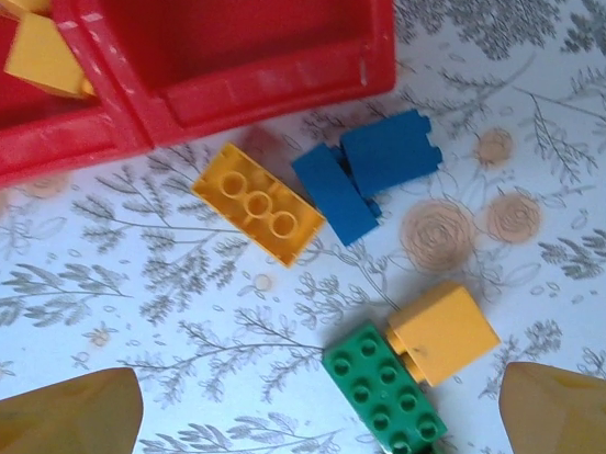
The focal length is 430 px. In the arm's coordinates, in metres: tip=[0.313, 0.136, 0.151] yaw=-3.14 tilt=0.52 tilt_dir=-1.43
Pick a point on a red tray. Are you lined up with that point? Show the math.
Red tray: at (236, 99)
Where the gripper would land: (337, 310)
Error right in the image: about -0.044 m
Error up in the image: about 0.102 m
Image right, in the arm's axes = (cos(yaw), sin(yaw)) = (cos(-3.14), sin(-3.14)) = (-1.000, -0.002)
Image up, in the arm's axes = (-sin(yaw), cos(yaw)) = (0.002, -1.000)
Move = error right * image right + error up * image up = -0.044 * (-1.000, -0.002) + 0.102 * (0.002, -1.000) = (0.044, -0.102) m
Goal = tip + move = (0.313, 0.136) + (0.044, -0.102) = (0.357, 0.034) m
Length of the move = sqrt(0.044^2 + (-0.102)^2) = 0.111 m
Lined up (within 0.02 m)? 0.111 >= 0.02, so no
